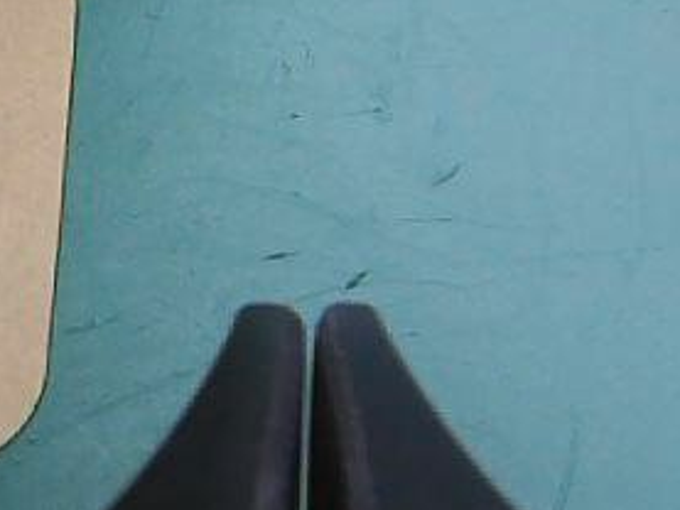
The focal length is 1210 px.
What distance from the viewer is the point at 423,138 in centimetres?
28.9

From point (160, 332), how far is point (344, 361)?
0.578 feet

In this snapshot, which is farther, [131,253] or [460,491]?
[131,253]

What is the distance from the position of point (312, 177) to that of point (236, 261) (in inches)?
1.04

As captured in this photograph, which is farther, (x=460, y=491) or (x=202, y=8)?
(x=202, y=8)

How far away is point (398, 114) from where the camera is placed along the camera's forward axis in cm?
29.0

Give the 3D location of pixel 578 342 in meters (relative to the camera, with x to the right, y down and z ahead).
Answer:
(0.053, 0.019, 0.280)

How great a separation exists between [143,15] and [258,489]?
224 millimetres

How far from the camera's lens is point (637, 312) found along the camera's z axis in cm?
28.1

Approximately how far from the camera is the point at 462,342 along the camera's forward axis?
279 millimetres

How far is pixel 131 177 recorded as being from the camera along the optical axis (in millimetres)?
286

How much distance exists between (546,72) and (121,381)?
0.405 ft

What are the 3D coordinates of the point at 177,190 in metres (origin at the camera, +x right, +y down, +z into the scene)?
(-0.038, -0.015, 0.285)

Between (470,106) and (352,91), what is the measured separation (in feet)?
0.093

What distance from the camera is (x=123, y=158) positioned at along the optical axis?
286mm

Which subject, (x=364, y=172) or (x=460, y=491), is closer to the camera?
(x=460, y=491)

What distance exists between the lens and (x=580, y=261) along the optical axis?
0.283 m

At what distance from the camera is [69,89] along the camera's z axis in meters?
0.290

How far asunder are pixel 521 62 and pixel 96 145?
0.343ft

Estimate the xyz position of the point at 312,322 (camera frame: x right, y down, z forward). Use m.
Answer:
(-0.006, 0.015, 0.278)

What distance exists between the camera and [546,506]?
27.2 cm
